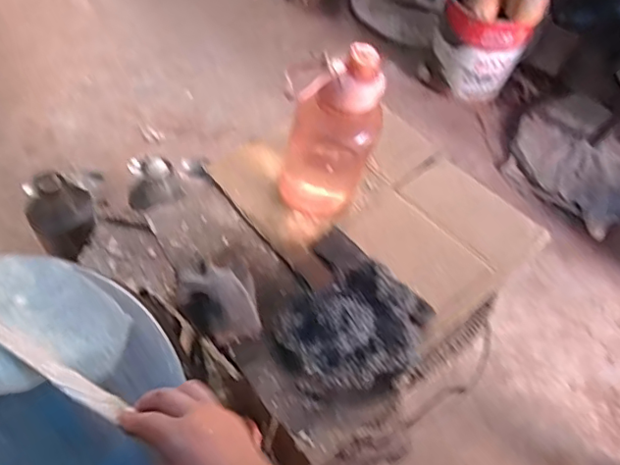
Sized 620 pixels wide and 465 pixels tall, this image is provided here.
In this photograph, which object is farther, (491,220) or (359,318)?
(491,220)

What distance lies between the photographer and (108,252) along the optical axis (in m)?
1.093

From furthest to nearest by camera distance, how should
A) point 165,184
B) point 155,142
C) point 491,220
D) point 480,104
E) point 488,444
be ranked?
point 480,104, point 155,142, point 488,444, point 165,184, point 491,220

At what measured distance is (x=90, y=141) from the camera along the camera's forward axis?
1732 millimetres

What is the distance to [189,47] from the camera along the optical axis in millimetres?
2064

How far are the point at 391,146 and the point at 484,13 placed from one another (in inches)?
47.17

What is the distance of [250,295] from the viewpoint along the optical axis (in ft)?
2.261

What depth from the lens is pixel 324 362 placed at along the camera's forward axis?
656 millimetres

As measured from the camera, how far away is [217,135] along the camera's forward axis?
73.02 inches

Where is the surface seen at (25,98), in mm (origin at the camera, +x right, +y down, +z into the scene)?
(-926, -433, 1778)

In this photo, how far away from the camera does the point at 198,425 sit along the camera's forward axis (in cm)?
42.8

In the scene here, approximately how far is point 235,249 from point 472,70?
1491 mm

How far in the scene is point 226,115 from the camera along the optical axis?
1.906m

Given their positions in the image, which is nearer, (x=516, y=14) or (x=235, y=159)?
(x=235, y=159)

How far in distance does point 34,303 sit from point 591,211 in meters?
1.721

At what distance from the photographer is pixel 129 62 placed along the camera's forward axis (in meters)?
1.972

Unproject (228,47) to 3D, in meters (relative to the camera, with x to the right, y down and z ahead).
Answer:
(-0.307, -0.671, 2.074)

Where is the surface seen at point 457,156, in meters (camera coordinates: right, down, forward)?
(0.461, -0.237, 1.847)

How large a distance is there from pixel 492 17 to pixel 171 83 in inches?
41.86

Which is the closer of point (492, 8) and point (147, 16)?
point (492, 8)

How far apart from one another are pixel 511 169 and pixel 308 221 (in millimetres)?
1290

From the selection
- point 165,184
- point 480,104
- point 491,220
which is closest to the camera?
point 491,220

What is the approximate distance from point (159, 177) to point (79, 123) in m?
0.710
